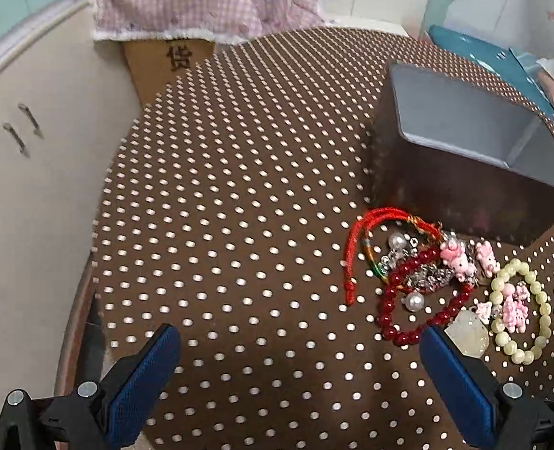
What is the depth value of the round brown polka-dot table at (228, 223)? Answer: Roughly 7.4 in.
Looking at this photo, what's the depth of the spot at (341, 27)? Answer: Looks like 14.5 in.
Do you see a pale stone pendant anywhere? Answer: yes
